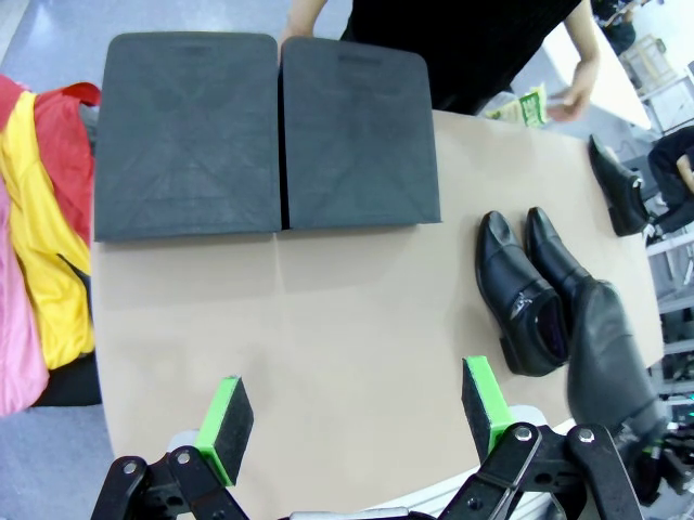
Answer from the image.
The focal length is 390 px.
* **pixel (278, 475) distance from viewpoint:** 42.9 cm
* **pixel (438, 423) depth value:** 52.2 cm
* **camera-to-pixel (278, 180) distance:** 43.7 cm
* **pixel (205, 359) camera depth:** 43.4 cm
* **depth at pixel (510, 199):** 67.4 cm
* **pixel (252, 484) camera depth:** 41.5 cm
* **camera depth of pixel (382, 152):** 49.1 cm
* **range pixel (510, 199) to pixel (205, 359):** 57.2 cm
